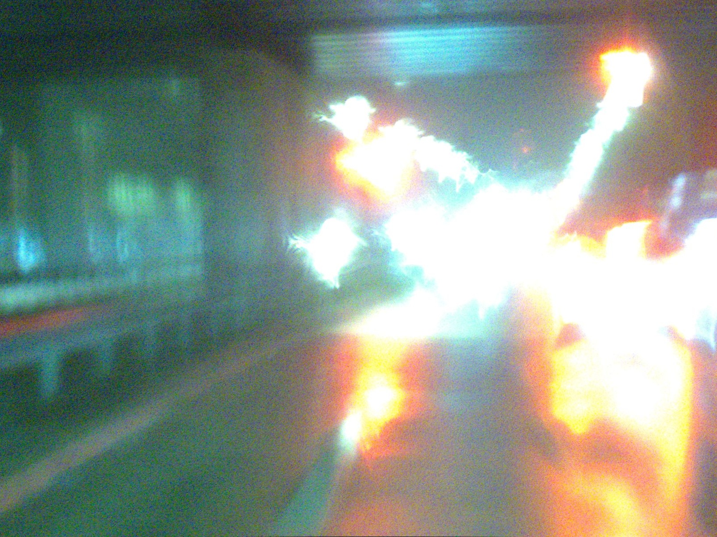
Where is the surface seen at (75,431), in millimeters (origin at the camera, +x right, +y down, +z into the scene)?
(-2058, 1176, 11194)

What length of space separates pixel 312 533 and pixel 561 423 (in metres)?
5.50

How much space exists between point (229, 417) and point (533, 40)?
51.3ft

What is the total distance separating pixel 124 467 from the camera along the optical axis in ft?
34.2

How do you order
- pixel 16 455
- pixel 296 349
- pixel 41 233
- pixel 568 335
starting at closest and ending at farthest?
pixel 16 455 < pixel 296 349 < pixel 568 335 < pixel 41 233

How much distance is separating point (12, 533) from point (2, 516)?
0.11 m

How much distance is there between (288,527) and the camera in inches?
326

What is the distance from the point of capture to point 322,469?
10.5 m

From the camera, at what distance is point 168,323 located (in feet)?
51.0

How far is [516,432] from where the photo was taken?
12849 mm

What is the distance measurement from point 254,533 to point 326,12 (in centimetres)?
1693

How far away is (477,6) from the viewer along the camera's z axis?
23.6 metres

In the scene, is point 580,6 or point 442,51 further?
point 442,51

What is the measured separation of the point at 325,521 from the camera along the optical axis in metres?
8.60

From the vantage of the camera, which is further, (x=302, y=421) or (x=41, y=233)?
(x=41, y=233)

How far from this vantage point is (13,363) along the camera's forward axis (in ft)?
34.4

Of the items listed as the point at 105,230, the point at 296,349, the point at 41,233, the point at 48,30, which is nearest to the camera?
the point at 296,349

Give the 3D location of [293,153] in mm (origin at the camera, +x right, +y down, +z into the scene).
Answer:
(-1270, -2228, 29924)

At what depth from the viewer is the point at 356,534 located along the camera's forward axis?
8201 mm

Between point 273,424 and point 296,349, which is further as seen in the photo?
point 296,349

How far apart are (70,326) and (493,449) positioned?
3769mm

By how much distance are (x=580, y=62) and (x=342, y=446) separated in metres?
20.9

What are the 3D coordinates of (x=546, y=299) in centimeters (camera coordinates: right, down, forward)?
(285, 47, 2326)
